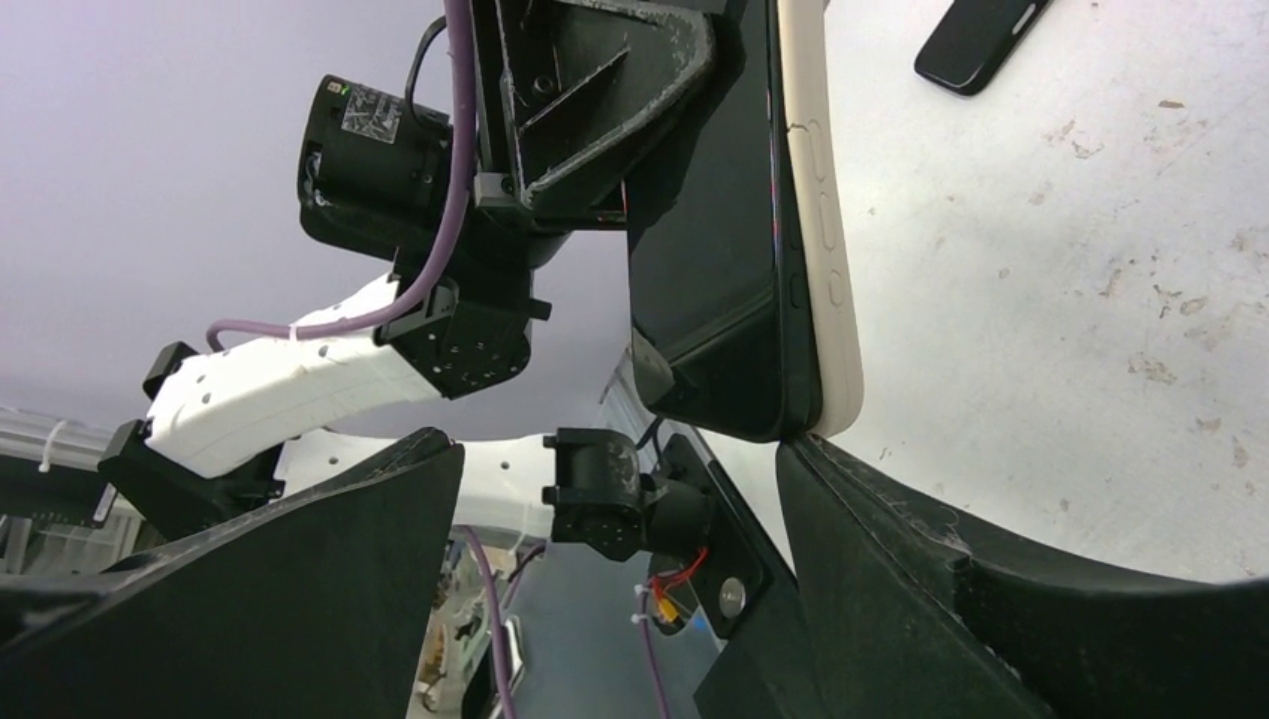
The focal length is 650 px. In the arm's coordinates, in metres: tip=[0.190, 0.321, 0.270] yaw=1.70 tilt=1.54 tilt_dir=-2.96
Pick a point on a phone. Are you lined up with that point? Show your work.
Phone: at (742, 307)
Going straight down, the gripper lands at: (1197, 603)
Error right in the picture: about 0.031 m (measured parallel to the ground, though from here the point appears left of the landing spot)
Error up in the picture: about 0.022 m
Picture right, in the arm's axes = (cos(yaw), sin(yaw)) = (cos(1.70), sin(1.70)) = (-0.129, 0.992)
Picture up, in the arm's axes = (-sin(yaw), cos(yaw)) = (-0.992, -0.129)
Move = error right * picture right + error up * picture up = 0.031 * (-0.129, 0.992) + 0.022 * (-0.992, -0.129) = (-0.026, 0.028) m
New position = tip + move = (0.190, 0.321) + (-0.026, 0.028) = (0.164, 0.349) m
Length of the move = sqrt((-0.026)^2 + 0.028^2) = 0.038 m
Lined up (within 0.02 m)? 0.038 >= 0.02, so no
